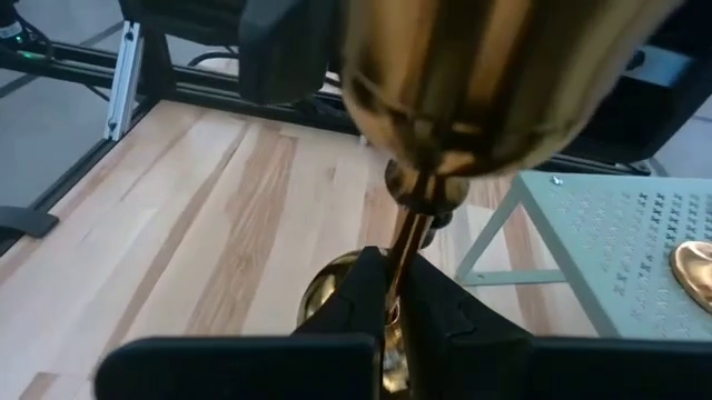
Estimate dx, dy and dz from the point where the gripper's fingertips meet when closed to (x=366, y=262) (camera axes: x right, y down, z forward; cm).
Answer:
(-0.8, -0.3, -1.7)

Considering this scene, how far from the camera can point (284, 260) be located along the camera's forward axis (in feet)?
1.20

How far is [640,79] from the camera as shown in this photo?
0.343 feet

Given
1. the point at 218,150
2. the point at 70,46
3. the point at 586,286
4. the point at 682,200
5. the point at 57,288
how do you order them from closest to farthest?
the point at 586,286 < the point at 682,200 < the point at 57,288 < the point at 218,150 < the point at 70,46

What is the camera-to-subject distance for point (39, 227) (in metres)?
0.35

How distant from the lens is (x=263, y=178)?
0.45 m

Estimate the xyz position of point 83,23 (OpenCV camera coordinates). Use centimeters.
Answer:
(-178.2, -116.0, 234.3)

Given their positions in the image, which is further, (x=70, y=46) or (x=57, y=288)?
(x=70, y=46)

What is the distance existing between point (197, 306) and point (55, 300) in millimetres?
116

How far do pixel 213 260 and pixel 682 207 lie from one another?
39.7cm

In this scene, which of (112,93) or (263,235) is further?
(112,93)

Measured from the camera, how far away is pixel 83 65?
0.55 m

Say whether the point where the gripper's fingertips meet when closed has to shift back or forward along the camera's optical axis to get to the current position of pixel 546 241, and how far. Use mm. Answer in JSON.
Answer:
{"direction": "forward", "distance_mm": 129}

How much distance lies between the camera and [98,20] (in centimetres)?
240.1

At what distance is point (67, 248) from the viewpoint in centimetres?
34.0

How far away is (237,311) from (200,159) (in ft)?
0.72

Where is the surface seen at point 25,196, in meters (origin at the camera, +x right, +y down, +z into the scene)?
(-0.345, -0.006, 0.373)

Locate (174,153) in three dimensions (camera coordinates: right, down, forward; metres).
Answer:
(-0.230, -0.060, 0.453)

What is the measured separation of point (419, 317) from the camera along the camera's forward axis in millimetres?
71

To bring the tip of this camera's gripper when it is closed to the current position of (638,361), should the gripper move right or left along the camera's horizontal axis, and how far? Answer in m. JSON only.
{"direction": "right", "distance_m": 0.017}

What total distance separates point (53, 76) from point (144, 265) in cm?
39.6

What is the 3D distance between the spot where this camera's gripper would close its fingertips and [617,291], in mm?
170

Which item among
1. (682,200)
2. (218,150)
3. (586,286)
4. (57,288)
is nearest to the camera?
(586,286)

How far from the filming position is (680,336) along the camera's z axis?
190mm

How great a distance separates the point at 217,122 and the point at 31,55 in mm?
308

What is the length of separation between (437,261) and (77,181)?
40.6 centimetres

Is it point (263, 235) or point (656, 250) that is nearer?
point (656, 250)
